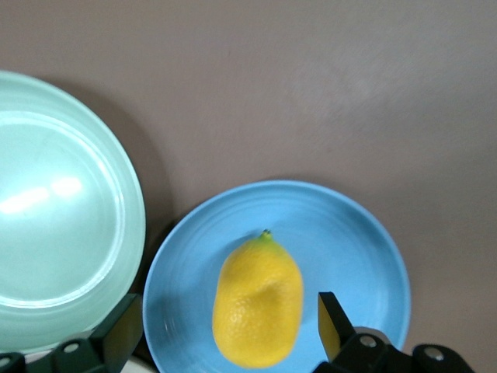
Which side of the blue plate @ column 365, row 256 are the gripper jaws on in the image, right or left?
A) right
B) left

B

In which horizontal direction in the image should the gripper be moved to increase its clearance from the yellow lemon?
A) left
B) right

A

What displacement of the yellow lemon @ column 258, row 299, in camera-frame left/right, up/down and forward/back, would make it coincide with the mint plate @ column 54, row 210?
A) left 6 in, down 2 in, forward 1 in
B) right 6 in, up 2 in, forward 1 in
C) left 6 in, up 2 in, forward 1 in
D) right 6 in, down 2 in, forward 1 in

C

